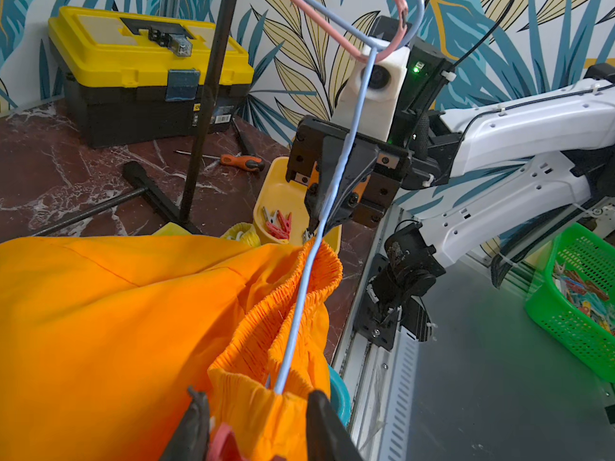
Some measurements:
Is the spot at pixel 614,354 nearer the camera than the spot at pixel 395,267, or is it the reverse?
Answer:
The spot at pixel 395,267
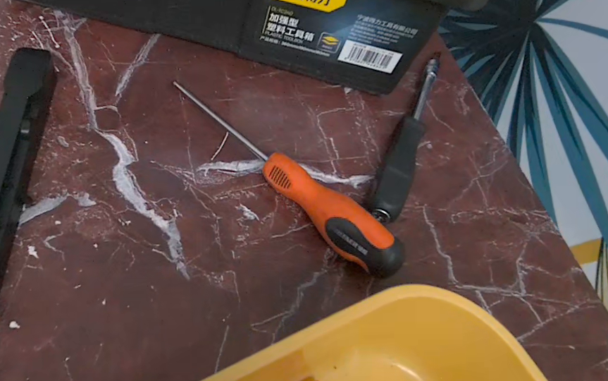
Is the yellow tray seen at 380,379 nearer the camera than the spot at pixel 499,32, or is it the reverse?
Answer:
The yellow tray seen at 380,379
